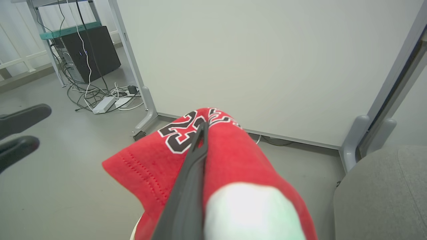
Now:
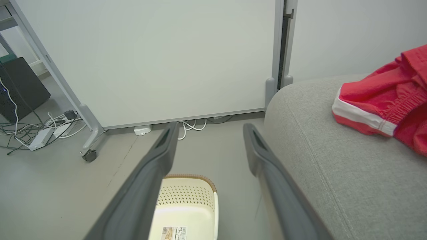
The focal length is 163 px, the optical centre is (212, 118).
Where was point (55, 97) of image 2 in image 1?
[124, 67]
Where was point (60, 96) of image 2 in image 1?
[129, 68]
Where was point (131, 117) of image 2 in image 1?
[185, 111]
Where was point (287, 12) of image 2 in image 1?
[423, 38]
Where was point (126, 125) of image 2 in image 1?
[176, 116]
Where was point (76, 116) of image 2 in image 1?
[137, 92]
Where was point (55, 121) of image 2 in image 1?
[119, 92]
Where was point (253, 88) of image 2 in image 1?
[334, 121]
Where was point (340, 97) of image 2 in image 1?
out of view
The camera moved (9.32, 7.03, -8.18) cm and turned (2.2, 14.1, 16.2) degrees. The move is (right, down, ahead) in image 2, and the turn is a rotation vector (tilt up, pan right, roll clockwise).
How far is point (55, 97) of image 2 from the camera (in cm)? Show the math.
Same point in image 1: (124, 67)
Lens distortion: too large to triangulate
Depth by eye ≈ 172.3 cm
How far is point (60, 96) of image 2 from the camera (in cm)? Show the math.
Same point in image 1: (129, 68)
Lens distortion: too large to triangulate
Depth by eye ≈ 169.5 cm
